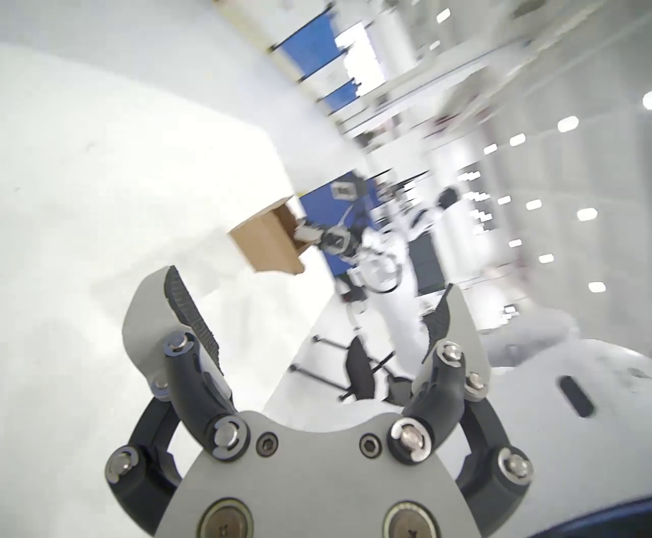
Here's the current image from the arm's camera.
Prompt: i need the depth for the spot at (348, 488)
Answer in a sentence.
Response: The spot at (348, 488) appears at a camera distance of 2 in.

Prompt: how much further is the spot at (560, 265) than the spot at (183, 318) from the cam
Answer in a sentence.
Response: The front-to-back separation from the spot at (183, 318) back to the spot at (560, 265) is 202 in.

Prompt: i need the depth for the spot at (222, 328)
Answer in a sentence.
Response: In this image, the depth of the spot at (222, 328) is roughly 16 in.

